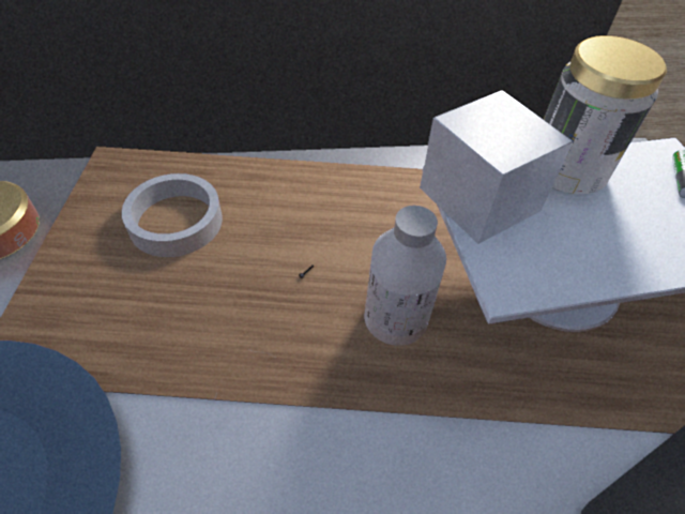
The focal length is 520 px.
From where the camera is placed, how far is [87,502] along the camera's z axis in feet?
1.153

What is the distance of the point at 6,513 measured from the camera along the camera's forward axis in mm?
353

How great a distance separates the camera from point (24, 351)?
419mm

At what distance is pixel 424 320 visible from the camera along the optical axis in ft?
1.416

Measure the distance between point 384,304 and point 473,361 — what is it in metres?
0.099

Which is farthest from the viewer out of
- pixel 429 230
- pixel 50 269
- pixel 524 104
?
pixel 524 104

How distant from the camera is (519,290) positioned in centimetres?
37.3

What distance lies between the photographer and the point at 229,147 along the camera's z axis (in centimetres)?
82.5

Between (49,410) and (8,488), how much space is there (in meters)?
0.056

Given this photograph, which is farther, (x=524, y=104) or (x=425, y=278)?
(x=524, y=104)

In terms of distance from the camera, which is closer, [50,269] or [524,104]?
[50,269]

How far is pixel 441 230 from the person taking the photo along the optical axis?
537 mm

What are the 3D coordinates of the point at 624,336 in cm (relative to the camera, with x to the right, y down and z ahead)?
(25.2, 7.1, 46.3)

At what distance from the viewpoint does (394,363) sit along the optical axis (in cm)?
43.9

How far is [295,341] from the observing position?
1.474ft

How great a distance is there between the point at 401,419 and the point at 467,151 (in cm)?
21.2

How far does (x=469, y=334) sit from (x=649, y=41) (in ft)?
7.752

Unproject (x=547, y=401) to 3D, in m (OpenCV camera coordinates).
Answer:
(0.167, 0.117, 0.422)

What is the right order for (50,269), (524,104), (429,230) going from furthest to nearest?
1. (524,104)
2. (50,269)
3. (429,230)

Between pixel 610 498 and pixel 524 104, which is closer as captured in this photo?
pixel 610 498

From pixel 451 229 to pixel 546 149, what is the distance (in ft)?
0.300

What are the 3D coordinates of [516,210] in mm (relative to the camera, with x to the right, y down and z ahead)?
(133, -36, 395)

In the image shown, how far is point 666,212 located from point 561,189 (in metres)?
0.088
